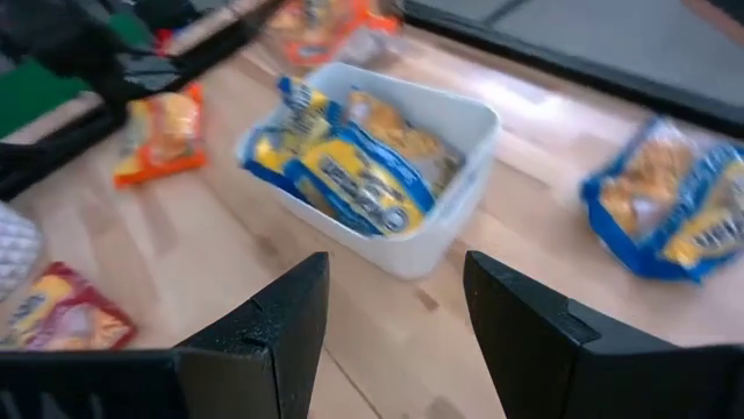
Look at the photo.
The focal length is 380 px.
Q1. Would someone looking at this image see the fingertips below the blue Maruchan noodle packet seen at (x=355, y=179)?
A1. Yes.

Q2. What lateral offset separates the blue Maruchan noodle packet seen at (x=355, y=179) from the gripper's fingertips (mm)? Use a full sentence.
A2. The lateral move that lines the hand up with the blue Maruchan noodle packet seen at (x=355, y=179) is 24 mm to the left.

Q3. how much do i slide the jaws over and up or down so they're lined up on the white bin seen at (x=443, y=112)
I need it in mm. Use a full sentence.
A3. Lining the jaws up with the white bin seen at (x=443, y=112) requires a translation of 50 mm to the right and 20 mm up.

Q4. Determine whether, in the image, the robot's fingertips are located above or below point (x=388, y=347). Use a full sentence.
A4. The robot's fingertips appear above point (x=388, y=347) in the image.

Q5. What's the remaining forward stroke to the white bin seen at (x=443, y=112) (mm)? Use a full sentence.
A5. Counting only the direction the gripper points, the white bin seen at (x=443, y=112) is ahead of the jaw tips by 235 mm.

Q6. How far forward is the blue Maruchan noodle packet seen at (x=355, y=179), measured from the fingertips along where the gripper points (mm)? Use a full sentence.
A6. Projected onto the approach axis, the distance from the fingertips to the blue Maruchan noodle packet seen at (x=355, y=179) comes to 196 mm.

